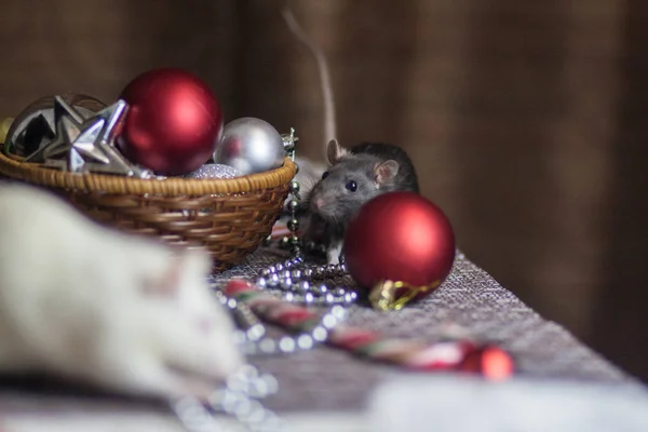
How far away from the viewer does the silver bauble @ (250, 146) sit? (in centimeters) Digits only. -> 75.8
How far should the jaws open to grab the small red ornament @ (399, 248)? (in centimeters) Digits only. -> 6.0
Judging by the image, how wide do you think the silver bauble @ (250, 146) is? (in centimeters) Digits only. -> 4.0
